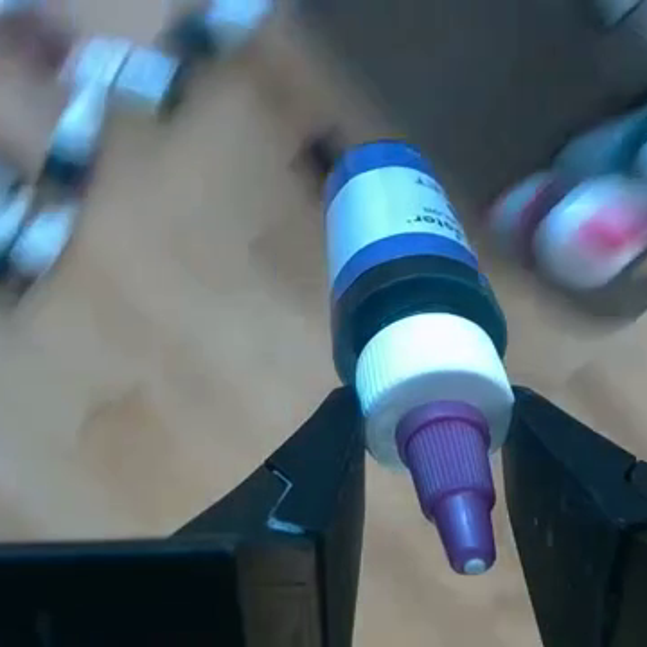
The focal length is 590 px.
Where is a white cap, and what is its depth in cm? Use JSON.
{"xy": [430, 362], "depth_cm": 9.4}
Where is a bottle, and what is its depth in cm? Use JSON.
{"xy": [417, 317], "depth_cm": 10.2}
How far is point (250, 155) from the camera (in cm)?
27.3
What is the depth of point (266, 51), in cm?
26.5
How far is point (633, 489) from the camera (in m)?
0.07
